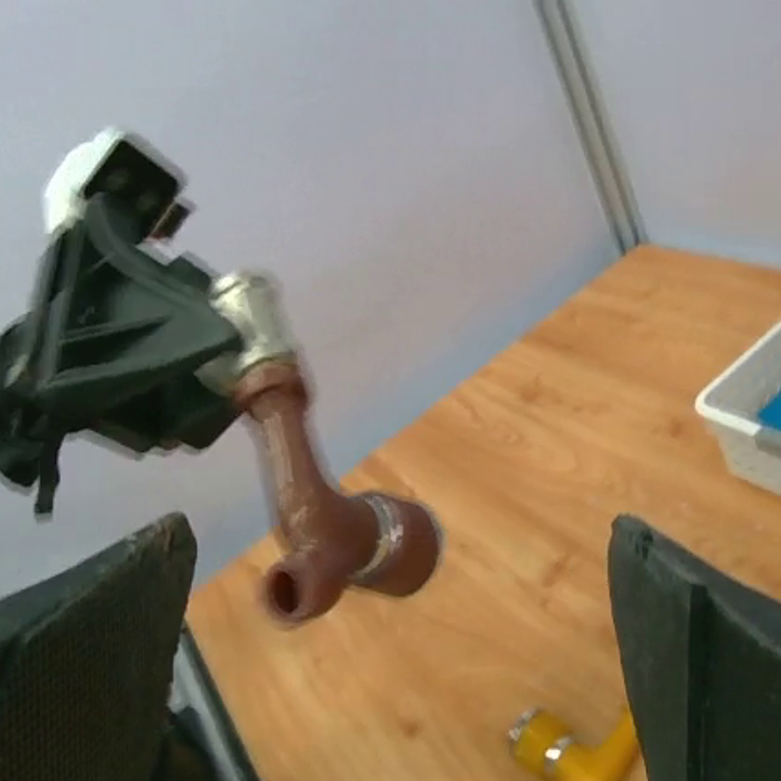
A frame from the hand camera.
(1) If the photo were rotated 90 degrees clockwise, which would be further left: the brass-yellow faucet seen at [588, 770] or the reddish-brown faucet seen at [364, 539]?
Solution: the brass-yellow faucet
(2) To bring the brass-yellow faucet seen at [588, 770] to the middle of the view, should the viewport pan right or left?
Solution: right
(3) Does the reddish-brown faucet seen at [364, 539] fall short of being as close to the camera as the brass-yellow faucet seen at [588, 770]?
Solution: no
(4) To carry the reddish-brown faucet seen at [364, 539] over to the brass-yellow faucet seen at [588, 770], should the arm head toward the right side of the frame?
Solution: yes
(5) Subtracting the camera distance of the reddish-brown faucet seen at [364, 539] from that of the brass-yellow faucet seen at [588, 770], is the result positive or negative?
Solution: positive
